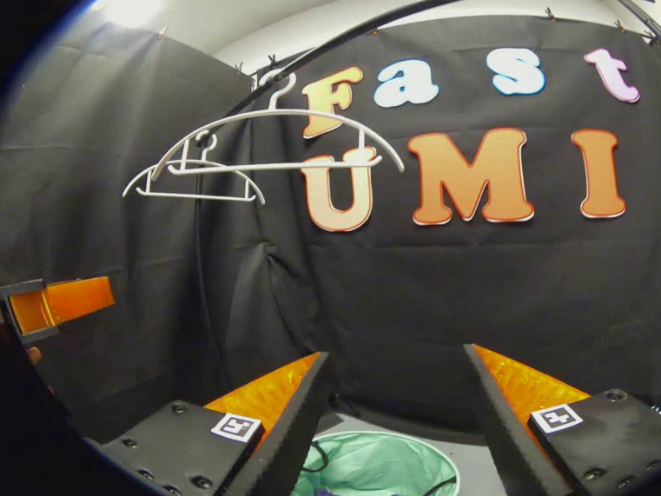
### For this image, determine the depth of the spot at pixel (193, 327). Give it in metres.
0.840

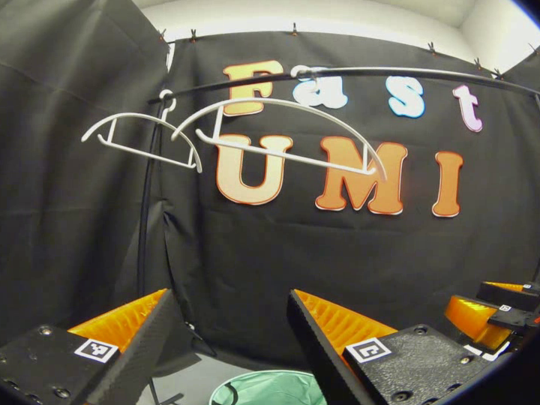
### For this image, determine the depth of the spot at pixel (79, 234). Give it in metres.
0.538

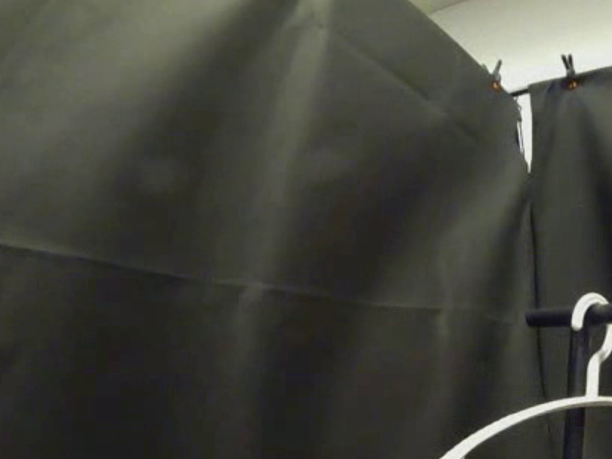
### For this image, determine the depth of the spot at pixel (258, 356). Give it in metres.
0.451

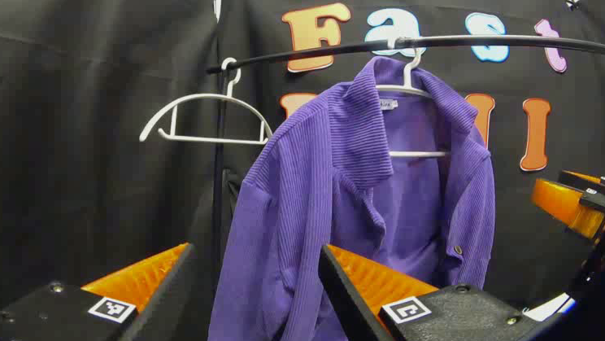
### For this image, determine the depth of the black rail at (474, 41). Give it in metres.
0.268

